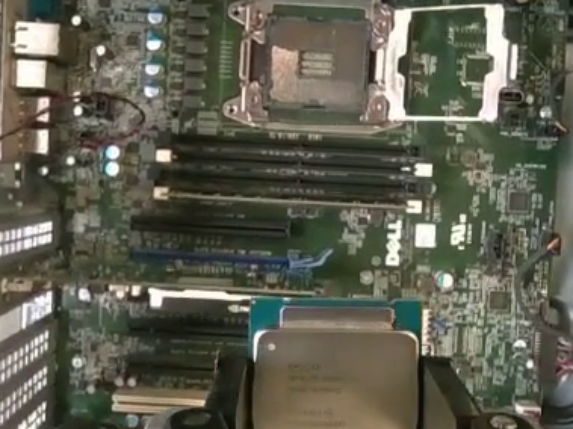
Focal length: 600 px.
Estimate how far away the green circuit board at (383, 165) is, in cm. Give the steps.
True span ~ 28.0 cm
Edges: (69, 154), (556, 172)
Apparent span = sqrt((556 - 69)**2 + (172 - 154)**2) = 487 px
Depth = focal length * true span / apparent span = 600 * 28.0 / 487 = 34.5 cm
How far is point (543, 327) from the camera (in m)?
0.34
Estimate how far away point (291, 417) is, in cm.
15.5
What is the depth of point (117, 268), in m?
0.35
